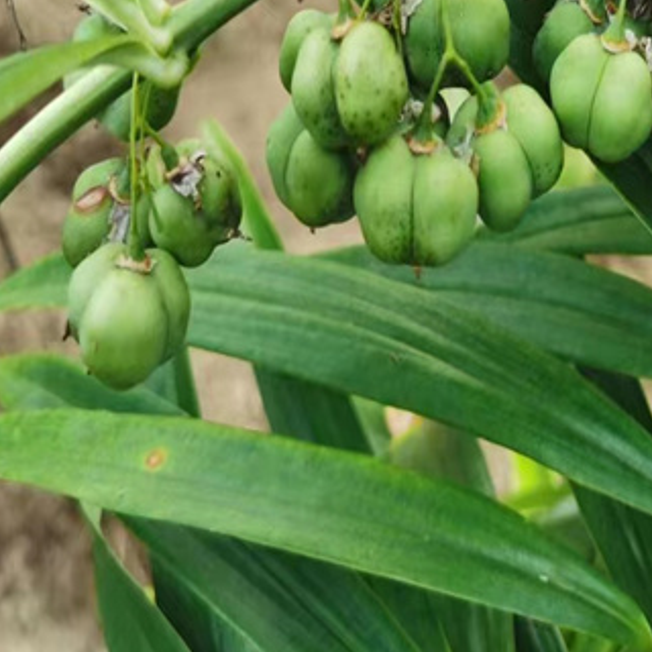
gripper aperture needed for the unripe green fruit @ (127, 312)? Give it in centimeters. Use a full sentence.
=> Edge to edge, the unripe green fruit @ (127, 312) spans 1.2 centimeters.
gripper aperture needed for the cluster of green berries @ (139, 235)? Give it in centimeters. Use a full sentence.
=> Edge to edge, the cluster of green berries @ (139, 235) spans 1.7 centimeters.
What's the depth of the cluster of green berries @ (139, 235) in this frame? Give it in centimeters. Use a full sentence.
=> Measured from the camera, the cluster of green berries @ (139, 235) is 22.6 centimeters away.
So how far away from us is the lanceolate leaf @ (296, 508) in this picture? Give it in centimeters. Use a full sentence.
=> The lanceolate leaf @ (296, 508) sits 24.1 centimeters from the camera.
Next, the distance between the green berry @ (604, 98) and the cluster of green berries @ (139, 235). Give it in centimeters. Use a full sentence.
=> The distance from the green berry @ (604, 98) to the cluster of green berries @ (139, 235) is 4.9 centimeters.
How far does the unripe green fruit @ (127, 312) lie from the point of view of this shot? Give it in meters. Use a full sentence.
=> The unripe green fruit @ (127, 312) lies at roughly 0.223 meters from the camera.
